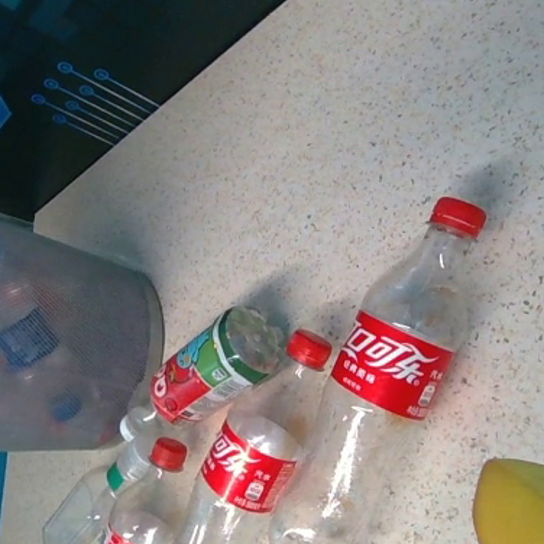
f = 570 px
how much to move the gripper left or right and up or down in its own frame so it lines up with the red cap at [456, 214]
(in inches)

5.3 in to the right and 1.6 in down

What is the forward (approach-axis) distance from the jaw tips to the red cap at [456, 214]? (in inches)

Around 9.6 in

